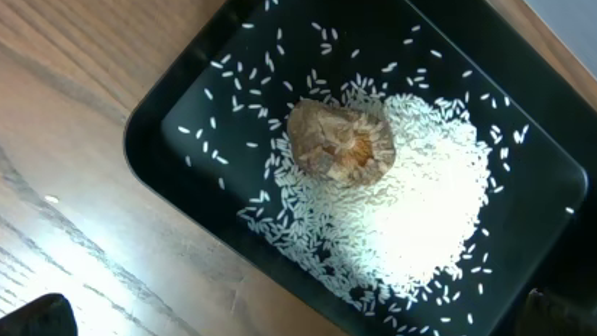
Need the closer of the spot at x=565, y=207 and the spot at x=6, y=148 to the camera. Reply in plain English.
Closer: the spot at x=6, y=148
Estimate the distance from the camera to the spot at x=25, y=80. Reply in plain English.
Somewhere near 24.4 cm.
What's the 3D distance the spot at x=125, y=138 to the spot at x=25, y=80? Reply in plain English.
Around 6.4 cm.
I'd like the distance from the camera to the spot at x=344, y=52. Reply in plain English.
The spot at x=344, y=52 sits about 27.7 cm away.
